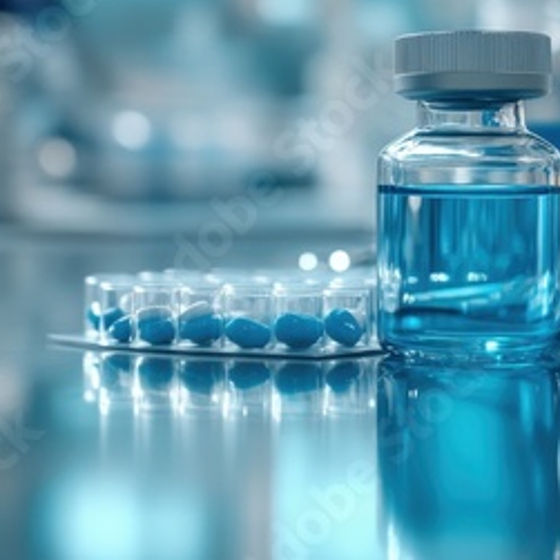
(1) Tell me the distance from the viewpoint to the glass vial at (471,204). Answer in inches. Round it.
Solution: Roughly 15 in from the viewpoint.
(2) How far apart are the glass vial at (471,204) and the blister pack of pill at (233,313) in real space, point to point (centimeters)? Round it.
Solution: approx 5 cm
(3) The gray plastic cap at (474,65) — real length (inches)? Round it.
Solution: around 1 in
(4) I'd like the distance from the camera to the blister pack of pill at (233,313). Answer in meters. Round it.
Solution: The blister pack of pill at (233,313) sits about 0.40 m away.
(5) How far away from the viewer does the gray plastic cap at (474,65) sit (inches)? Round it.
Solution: The depth is 15 in.
